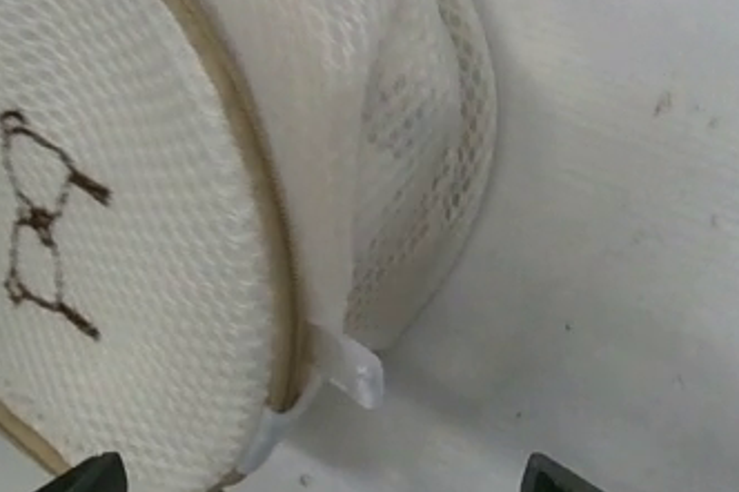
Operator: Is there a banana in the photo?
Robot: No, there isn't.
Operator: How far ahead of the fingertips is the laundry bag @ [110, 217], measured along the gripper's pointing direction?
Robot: 2.5 inches
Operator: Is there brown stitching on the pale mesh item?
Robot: Yes, there is dark brown stitching on its flat mesh panel.
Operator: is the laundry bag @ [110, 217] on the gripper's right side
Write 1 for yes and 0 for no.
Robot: 0
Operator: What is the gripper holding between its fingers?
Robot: Nothing that can be seen.
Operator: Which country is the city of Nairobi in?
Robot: Kenya
